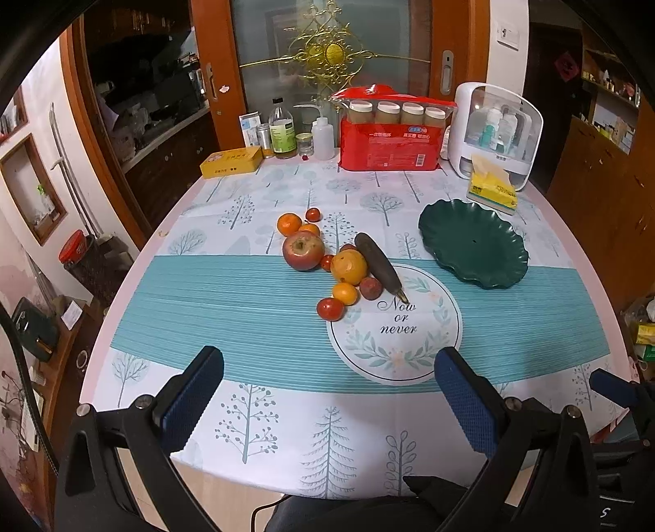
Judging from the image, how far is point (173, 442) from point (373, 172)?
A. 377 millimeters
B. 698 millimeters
B. 698 millimeters
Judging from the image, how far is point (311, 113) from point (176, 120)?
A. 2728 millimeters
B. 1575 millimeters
B. 1575 millimeters
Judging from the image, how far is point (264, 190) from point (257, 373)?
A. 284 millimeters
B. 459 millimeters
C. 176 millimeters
B. 459 millimeters
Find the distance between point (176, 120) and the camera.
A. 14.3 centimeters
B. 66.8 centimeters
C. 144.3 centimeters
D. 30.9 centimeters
C. 144.3 centimeters
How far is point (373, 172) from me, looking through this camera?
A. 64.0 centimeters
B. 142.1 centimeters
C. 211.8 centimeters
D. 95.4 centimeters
A. 64.0 centimeters
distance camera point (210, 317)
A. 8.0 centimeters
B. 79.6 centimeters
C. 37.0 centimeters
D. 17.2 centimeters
C. 37.0 centimeters
